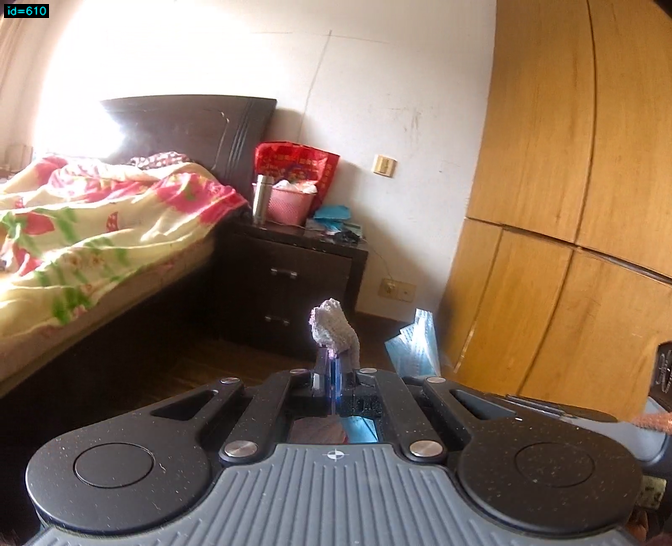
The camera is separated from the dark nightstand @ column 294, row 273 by 104.1 centimeters.
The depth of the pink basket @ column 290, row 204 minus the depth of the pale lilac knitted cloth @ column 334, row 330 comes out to 103.4 centimeters.
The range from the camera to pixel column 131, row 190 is 96.6 centimeters.
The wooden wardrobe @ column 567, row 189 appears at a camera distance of 59.2 centimeters.
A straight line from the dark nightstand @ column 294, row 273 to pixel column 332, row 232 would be 23.1 centimeters long.
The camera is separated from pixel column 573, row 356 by 50.3 centimeters.
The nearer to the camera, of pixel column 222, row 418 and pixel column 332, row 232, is pixel column 222, row 418.
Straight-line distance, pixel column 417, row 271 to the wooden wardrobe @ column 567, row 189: 85.8 centimeters.
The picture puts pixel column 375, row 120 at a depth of 124.5 centimeters.
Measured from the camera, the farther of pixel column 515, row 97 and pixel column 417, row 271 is pixel column 417, row 271.
